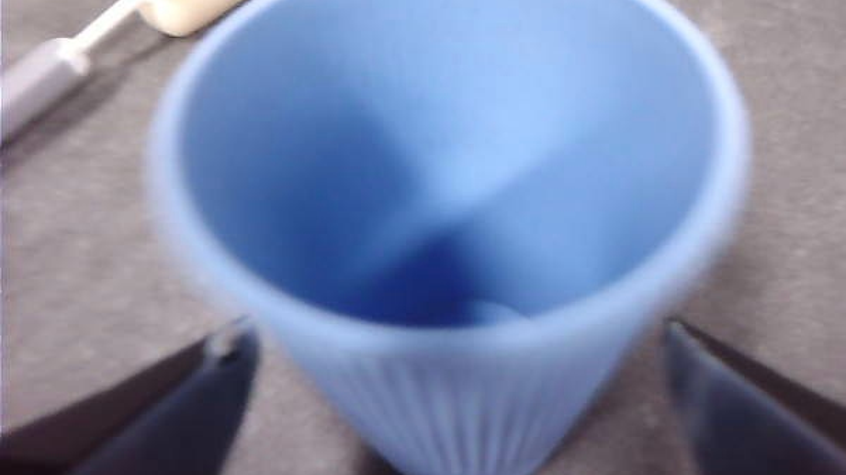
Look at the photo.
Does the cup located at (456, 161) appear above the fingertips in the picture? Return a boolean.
True

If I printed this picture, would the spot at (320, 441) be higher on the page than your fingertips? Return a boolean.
False

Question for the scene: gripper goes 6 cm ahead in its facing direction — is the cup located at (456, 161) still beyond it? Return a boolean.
False

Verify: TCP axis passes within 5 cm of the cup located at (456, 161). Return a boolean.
True

